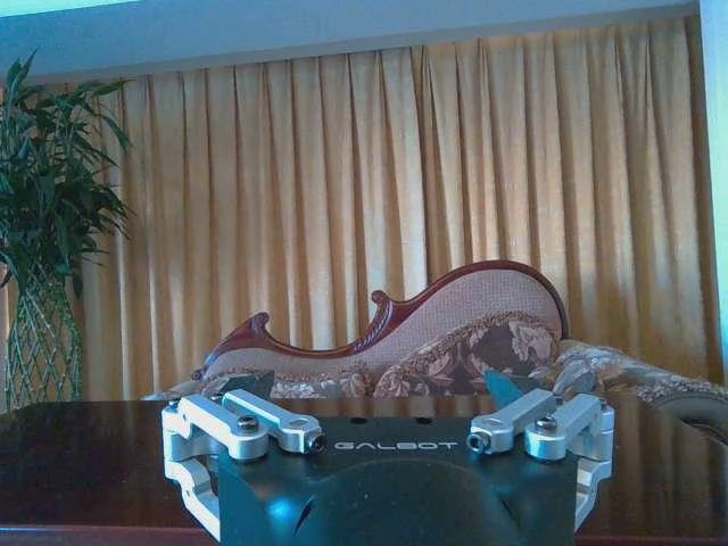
Is the spot at pixel (443, 246) at less than 4.8 m from the camera? (yes/no)
=> Yes.
Quick check: how far is the spot at pixel (333, 226) from the spot at pixel (443, 246)?
=> Just about 0.64 m.
Depth of the spot at pixel (206, 126) from the viewer?
=> I'd estimate 2.69 m.
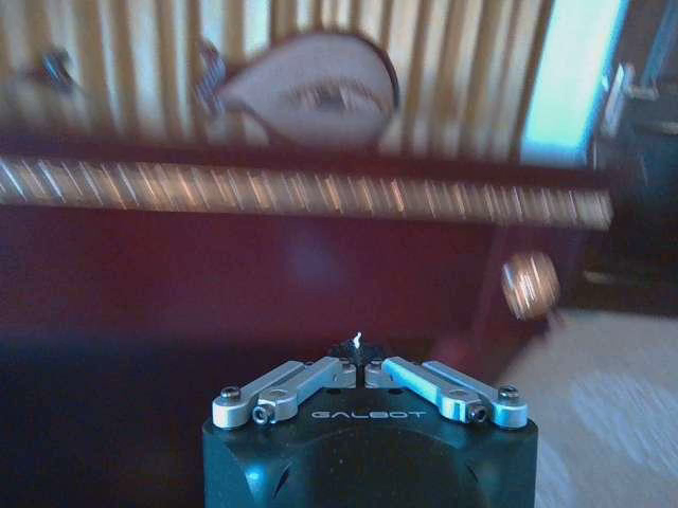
Is the spot at pixel (605, 253) at less than 3 m from the camera? (yes/no)
=> Yes.
Quick check: how far is the spot at pixel (605, 253) from the spot at pixel (373, 66)?
=> Just about 1.27 m.
Depth of the spot at pixel (635, 68) from the viewer?
=> I'd estimate 1.52 m.
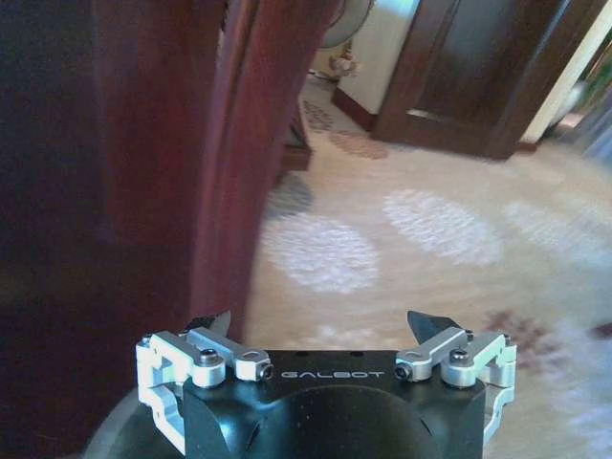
Is the spot at pixel (504, 297) at less than 0.8 m from the camera? (yes/no)
=> No.
Quick check: how far is the spot at pixel (437, 201) from the spot at pixel (343, 332)?
=> Just about 0.85 m.
Depth of the spot at pixel (87, 402) from the viewer?
=> I'd estimate 0.52 m.
